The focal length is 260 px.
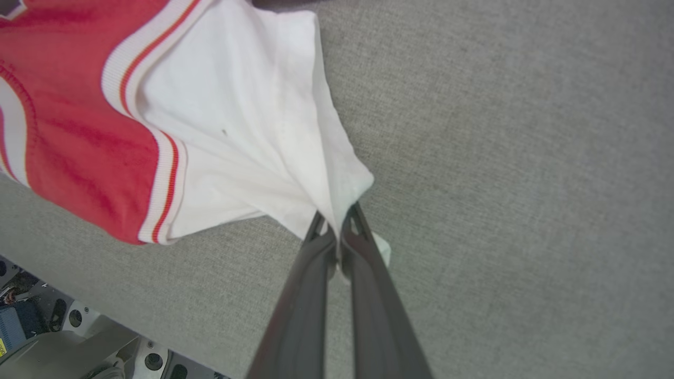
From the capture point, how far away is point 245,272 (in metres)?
0.143

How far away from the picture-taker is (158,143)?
0.134m

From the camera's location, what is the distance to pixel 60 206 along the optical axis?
0.462ft

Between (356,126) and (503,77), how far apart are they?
0.080 metres

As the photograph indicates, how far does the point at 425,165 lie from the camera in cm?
13.2

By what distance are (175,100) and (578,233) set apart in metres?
0.216

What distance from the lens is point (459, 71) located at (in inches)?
5.10

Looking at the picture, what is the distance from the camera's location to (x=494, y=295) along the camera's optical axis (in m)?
0.136

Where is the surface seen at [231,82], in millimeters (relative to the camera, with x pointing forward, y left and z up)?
(114, 46, 47)

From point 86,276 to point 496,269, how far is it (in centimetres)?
24.3

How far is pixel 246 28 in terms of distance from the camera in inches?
4.52

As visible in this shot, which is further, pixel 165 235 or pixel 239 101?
pixel 165 235

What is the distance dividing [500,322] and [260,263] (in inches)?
5.36

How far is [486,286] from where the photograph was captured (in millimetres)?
136

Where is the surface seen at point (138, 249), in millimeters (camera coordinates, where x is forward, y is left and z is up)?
(146, 114, -36)

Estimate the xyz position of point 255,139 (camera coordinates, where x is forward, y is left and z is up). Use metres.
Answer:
(0.118, 0.037, 0.022)

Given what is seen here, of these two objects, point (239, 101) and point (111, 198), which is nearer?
point (239, 101)

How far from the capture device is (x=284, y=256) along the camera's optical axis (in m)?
0.140

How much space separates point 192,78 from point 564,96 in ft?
0.611

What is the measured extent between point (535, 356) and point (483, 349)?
0.031 m

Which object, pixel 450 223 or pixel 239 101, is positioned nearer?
pixel 239 101
